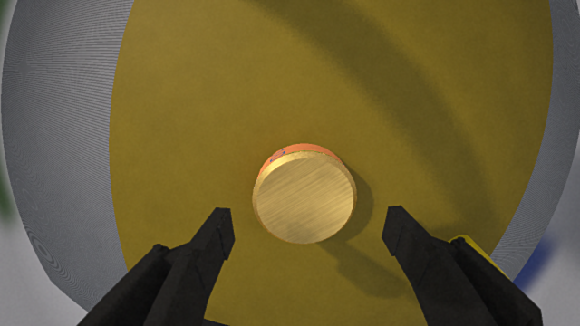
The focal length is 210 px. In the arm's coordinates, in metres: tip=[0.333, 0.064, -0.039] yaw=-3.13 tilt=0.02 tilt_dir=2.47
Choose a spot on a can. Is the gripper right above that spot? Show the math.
Can: pixel (304, 194)
Where the gripper would land: (305, 193)
Error right in the picture ≈ -0.001 m
Error up in the picture ≈ 0.000 m
Picture right, in the arm's axes = (cos(yaw), sin(yaw)) = (cos(-3.13), sin(-3.13)) = (-1.000, -0.012)
Picture up, in the arm's axes = (-sin(yaw), cos(yaw)) = (0.012, -1.000)
Move = error right × picture right + error up × picture up = -0.001 × (-1.000, -0.012) + 0.000 × (0.012, -1.000) = (0.001, 0.000) m
New position = tip + move = (0.333, 0.064) + (0.001, 0.000) = (0.334, 0.064) m
Length of the move = √(0.001² + 0.000²) = 0.001 m
Lined up (within 0.02 m)? 0.001 < 0.02, so yes
